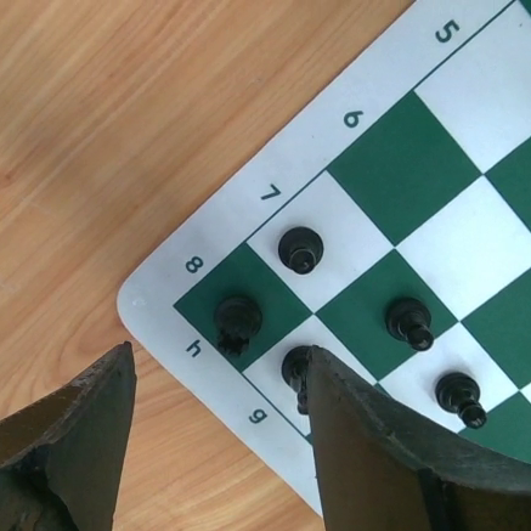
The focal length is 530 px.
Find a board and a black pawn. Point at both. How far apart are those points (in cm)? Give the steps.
Board: at (501, 167), depth: about 17.4 cm
Black pawn: at (457, 391), depth: about 19.1 cm
Offset across the image: about 7.8 cm
Depth offset = 19.1 - 17.4 = 1.7 cm
Total distance = sqrt(offset across the image^2 + depth offset^2) = sqrt(7.8^2 + 1.7^2) = 8.0 cm
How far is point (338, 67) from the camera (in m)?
0.17
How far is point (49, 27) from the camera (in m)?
0.17
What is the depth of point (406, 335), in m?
0.18
